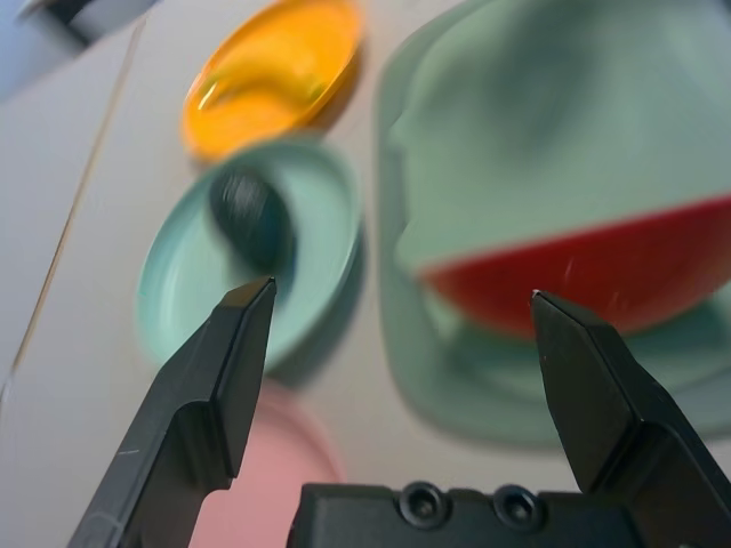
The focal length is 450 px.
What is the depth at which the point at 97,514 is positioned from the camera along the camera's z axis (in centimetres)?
6.0

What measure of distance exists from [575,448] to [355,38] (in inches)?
15.17

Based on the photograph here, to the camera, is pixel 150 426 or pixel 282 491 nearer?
pixel 150 426

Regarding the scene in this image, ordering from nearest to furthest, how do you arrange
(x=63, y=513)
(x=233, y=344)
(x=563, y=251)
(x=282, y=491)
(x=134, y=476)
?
(x=134, y=476) → (x=233, y=344) → (x=563, y=251) → (x=282, y=491) → (x=63, y=513)

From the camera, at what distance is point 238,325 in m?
0.097

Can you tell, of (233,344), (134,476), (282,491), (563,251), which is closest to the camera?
(134,476)

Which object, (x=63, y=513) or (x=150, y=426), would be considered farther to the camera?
(x=63, y=513)

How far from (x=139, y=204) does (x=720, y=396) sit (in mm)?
479

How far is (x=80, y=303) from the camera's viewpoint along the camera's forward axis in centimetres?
43.5

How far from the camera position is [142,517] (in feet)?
0.208

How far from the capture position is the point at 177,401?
78 millimetres

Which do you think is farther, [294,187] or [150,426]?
[294,187]

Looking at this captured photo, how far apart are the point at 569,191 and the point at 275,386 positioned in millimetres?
203

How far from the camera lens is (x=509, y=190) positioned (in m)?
0.255

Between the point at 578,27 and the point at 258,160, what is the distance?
9.46 inches

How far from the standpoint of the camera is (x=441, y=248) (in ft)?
0.852

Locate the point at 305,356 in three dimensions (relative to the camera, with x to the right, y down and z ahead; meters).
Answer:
(-0.037, 0.050, 0.280)

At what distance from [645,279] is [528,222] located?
80 millimetres

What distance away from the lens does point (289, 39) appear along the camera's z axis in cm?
43.5

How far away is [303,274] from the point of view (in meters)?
0.297

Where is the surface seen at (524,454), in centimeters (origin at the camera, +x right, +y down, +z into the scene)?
(6.9, 7.7, 19.4)

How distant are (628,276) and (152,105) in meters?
0.561

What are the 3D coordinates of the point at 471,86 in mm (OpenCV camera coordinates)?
(72, -131, 309)
